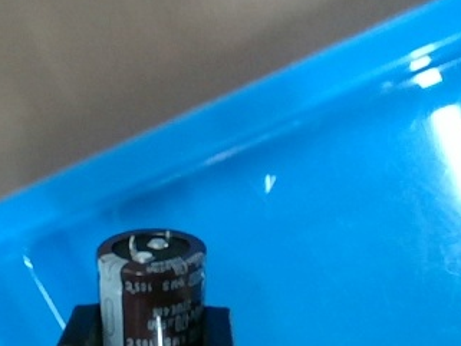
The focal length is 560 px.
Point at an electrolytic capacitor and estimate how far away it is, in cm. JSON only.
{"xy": [151, 326], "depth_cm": 14.3}
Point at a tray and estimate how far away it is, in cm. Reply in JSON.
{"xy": [325, 170], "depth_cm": 20.3}
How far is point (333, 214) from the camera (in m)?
0.21
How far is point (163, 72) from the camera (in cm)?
20.9
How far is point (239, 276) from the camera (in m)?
0.22
